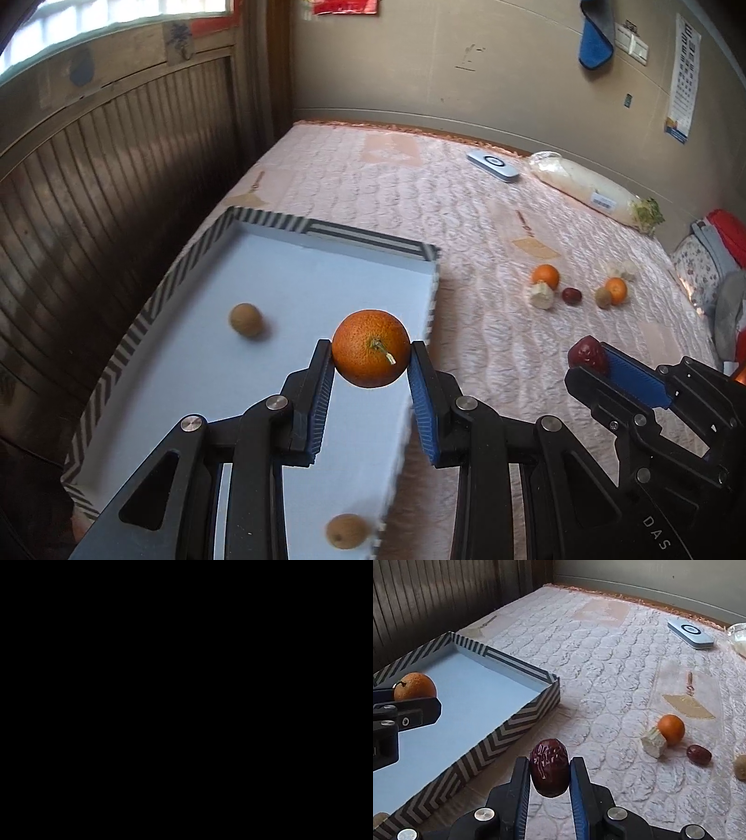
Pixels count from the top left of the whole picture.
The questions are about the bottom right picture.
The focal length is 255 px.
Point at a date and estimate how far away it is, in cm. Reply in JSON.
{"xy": [549, 767], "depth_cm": 11.1}
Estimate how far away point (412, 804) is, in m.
0.171
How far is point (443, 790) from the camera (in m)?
0.197
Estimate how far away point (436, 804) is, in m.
0.196
